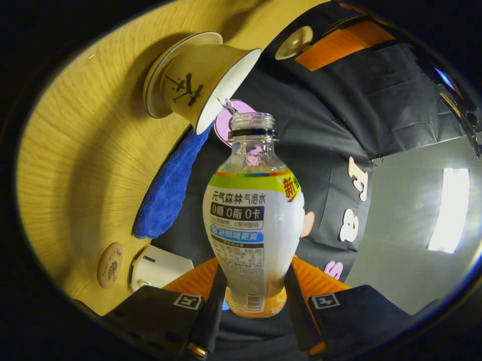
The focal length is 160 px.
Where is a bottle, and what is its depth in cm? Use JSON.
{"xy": [253, 197], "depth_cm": 7.4}
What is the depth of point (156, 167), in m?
0.300
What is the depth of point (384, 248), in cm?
112.2
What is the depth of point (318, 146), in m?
1.105
